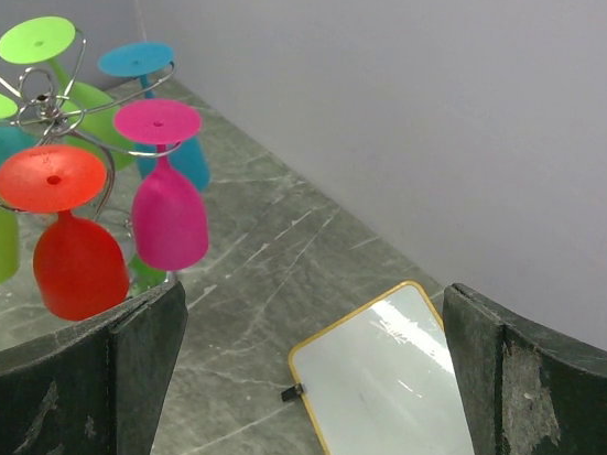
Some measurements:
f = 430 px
How far does the camera sit from the spot at (327, 299)? -> 69.4cm
How much distance separates the camera from the spot at (329, 198)? -> 82.0cm
If you stretched a string from the spot at (228, 290) straight to the spot at (470, 448), how long would it be? -> 40.3cm
